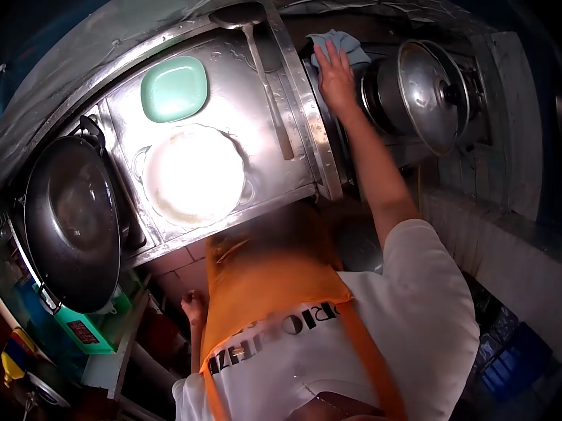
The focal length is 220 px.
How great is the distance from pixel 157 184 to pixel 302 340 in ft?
1.237

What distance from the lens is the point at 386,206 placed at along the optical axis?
32.6 cm

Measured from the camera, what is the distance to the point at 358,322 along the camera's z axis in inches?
7.60

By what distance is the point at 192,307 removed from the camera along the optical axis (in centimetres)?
53.1

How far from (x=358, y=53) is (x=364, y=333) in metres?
0.560

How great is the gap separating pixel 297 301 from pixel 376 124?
0.461m

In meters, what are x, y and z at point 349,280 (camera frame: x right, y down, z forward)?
(0.092, 0.092, 0.267)

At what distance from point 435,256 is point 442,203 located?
1.073 metres

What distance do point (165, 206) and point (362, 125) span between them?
40.8cm

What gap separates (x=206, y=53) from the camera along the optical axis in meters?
0.356

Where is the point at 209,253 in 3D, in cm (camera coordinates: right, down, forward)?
(-20.7, 12.4, 59.0)

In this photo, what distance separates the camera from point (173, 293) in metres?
1.293

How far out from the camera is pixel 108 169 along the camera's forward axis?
388 millimetres

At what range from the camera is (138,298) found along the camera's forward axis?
101.1 centimetres

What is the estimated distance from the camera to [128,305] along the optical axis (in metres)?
0.929

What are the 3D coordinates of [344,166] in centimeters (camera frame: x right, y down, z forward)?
(18.8, -13.1, 61.6)

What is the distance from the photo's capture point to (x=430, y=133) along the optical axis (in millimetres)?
289

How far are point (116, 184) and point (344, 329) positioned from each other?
0.551 metres
